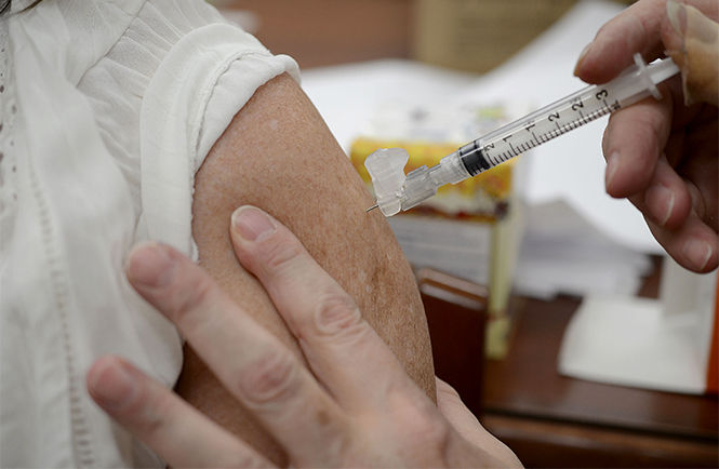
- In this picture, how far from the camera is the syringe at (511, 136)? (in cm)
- Maybe 37.2 centimetres.
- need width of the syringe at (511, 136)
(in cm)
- Best guess: 1.0 centimetres.
